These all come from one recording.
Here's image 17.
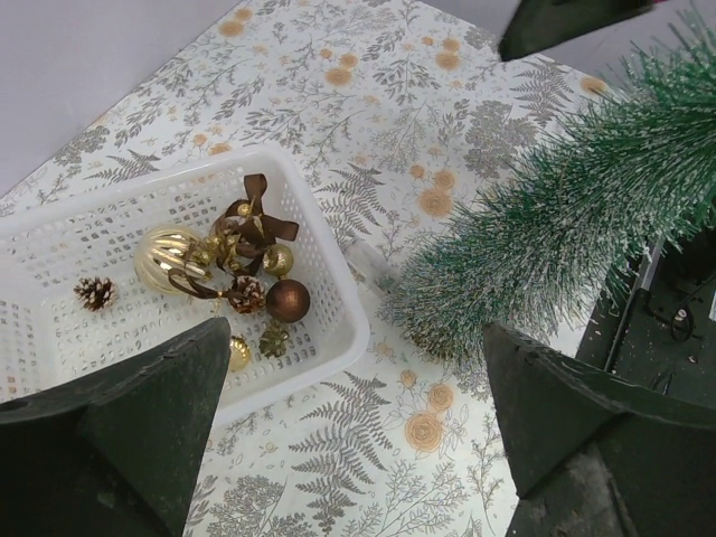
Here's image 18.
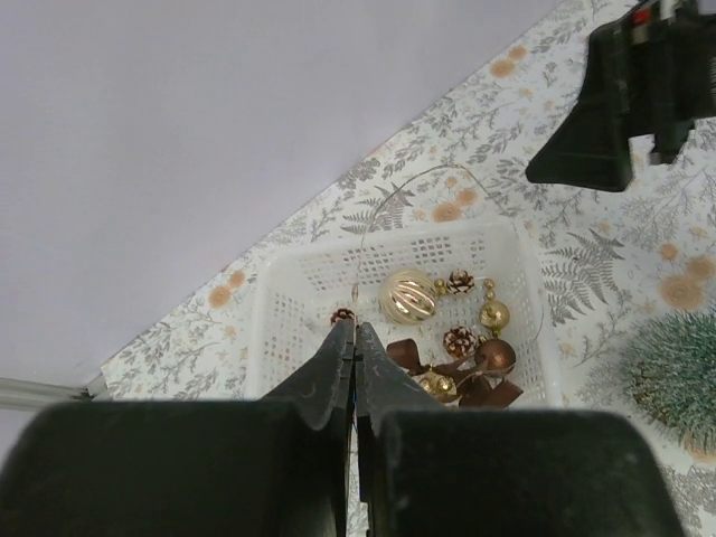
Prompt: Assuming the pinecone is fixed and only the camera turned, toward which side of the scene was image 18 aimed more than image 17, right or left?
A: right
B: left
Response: B

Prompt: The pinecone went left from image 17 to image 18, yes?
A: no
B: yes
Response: A

